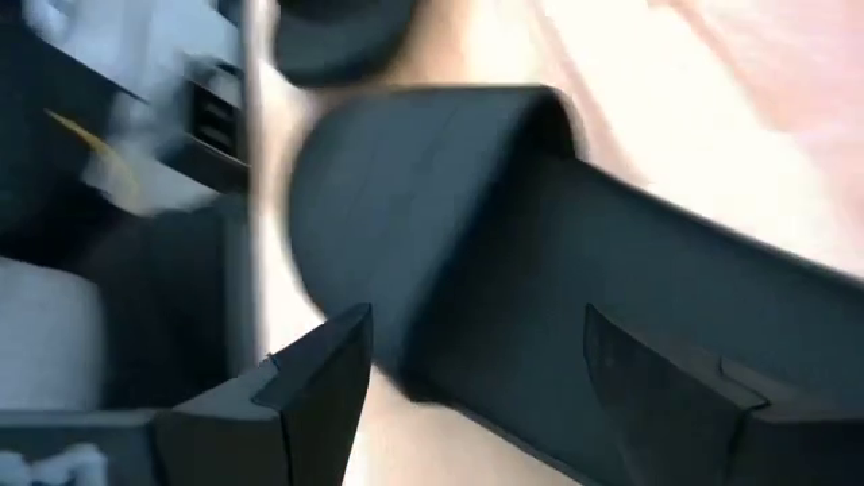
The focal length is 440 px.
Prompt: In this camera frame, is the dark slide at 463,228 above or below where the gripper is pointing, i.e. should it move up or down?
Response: up

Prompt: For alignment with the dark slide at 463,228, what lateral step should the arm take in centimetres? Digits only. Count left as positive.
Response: +0.2

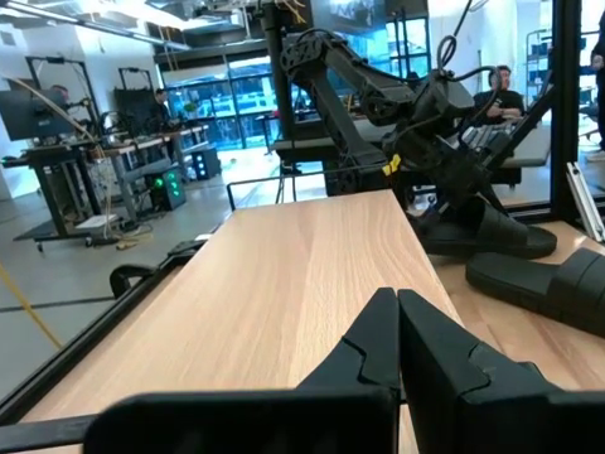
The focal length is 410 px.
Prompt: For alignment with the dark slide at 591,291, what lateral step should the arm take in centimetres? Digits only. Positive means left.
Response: -22.9

